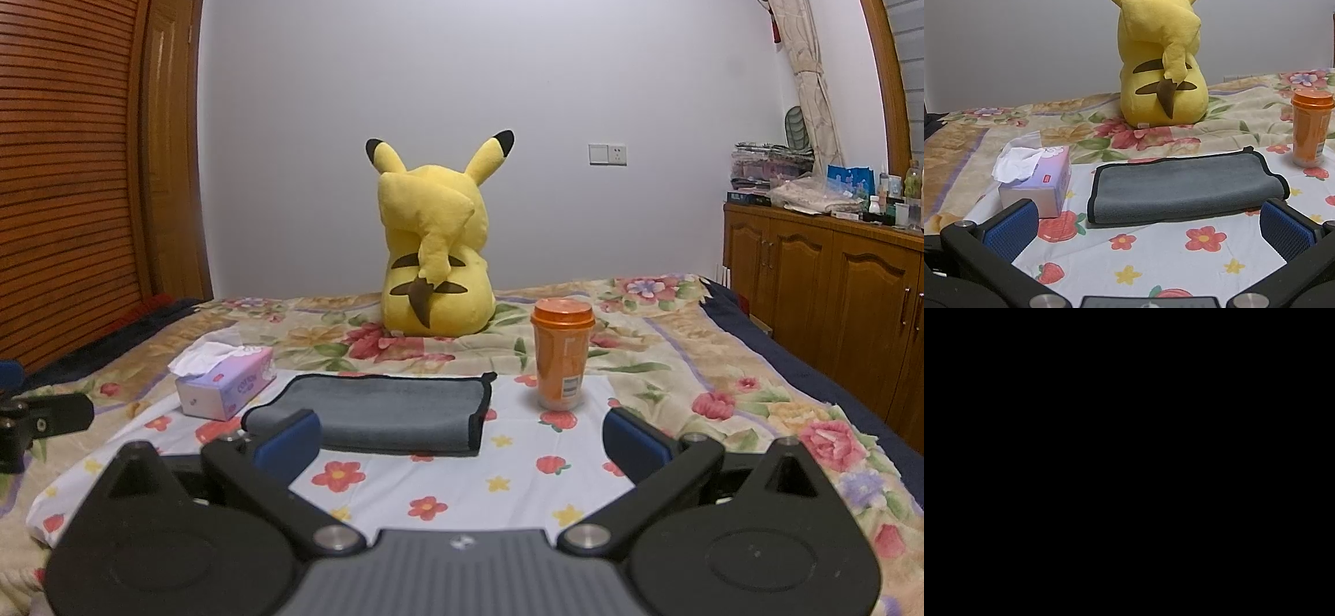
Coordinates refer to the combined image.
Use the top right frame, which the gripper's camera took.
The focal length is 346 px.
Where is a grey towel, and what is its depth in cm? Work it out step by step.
Position in the image: (1181, 187)
Edge pixels: (1088, 199), (1281, 176)
Size in pixels = √((1281 − 1088)² + (199 − 176)²) = 194 px
True size ≈ 30.4 cm
Distance from the camera = focal length × true size / size in pixels = 346 × 30.4 / 194 = 54.2 cm
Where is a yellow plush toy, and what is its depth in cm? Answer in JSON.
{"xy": [1163, 61], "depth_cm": 87.3}
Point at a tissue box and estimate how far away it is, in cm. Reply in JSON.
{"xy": [1038, 179], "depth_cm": 50.1}
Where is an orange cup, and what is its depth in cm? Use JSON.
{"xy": [1311, 128], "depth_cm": 57.8}
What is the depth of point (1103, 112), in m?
1.035
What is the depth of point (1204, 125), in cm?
87.9
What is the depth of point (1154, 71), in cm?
87.5
